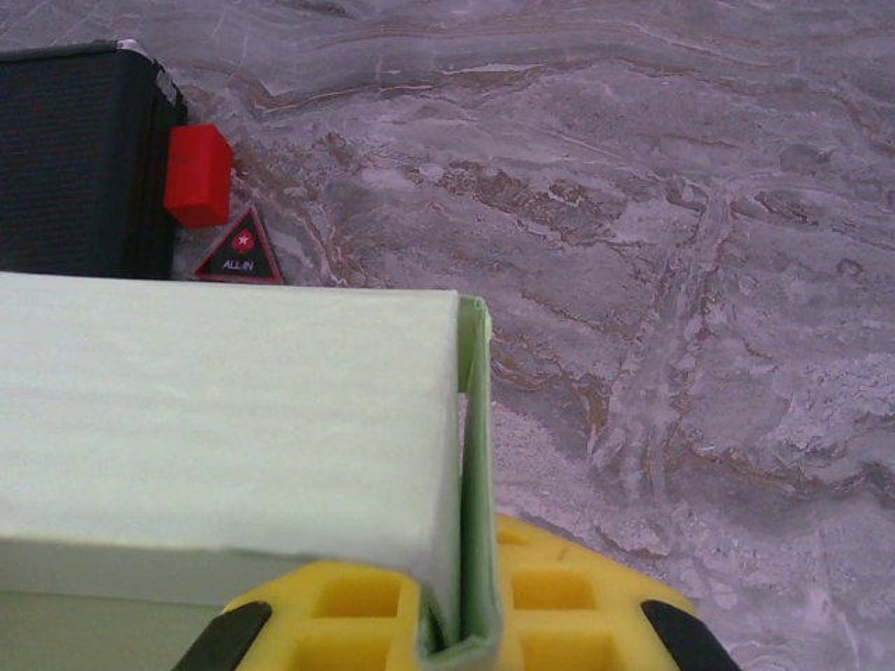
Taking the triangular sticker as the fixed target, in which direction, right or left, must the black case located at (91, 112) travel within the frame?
Right
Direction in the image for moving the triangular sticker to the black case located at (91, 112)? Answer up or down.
Up
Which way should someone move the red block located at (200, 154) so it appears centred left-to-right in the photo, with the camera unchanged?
Right
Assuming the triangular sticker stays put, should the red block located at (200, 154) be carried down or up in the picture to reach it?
Down
